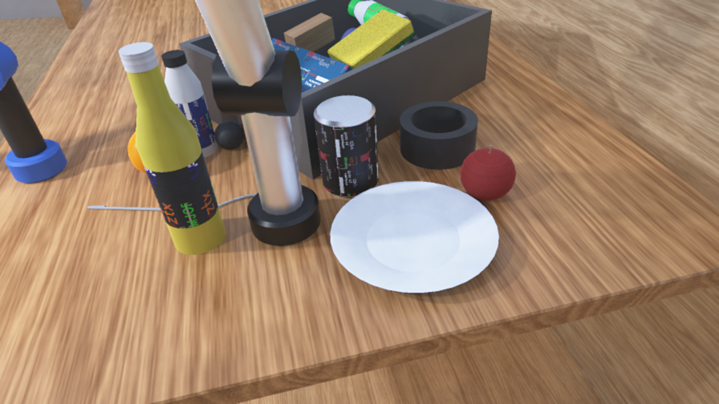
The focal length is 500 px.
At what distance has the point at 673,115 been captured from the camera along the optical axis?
751mm

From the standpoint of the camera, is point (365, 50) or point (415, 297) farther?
point (365, 50)

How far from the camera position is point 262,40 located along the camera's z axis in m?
0.440

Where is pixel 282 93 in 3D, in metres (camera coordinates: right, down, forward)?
(-0.071, -0.100, 0.464)

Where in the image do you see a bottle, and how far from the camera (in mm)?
(172, 156), 498 mm

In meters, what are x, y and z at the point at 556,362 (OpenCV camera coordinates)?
(0.460, 0.375, 1.178)

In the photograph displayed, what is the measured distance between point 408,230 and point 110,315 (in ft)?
1.074

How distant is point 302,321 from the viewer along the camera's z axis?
19.36 inches

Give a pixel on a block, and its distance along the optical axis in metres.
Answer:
[311, 33], 0.831 metres

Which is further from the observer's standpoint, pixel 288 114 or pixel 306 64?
pixel 306 64

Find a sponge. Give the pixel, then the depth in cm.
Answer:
(373,39), 74.1 cm

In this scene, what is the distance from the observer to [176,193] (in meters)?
0.523

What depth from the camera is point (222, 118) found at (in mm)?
797

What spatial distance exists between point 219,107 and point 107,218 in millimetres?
264

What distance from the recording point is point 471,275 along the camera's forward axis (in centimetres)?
50.4

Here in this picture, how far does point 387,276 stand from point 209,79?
0.444 meters

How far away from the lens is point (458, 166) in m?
0.684

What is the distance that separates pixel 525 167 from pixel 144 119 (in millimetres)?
469

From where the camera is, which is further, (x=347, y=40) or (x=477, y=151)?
(x=347, y=40)

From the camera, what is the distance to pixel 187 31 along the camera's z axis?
1.191m
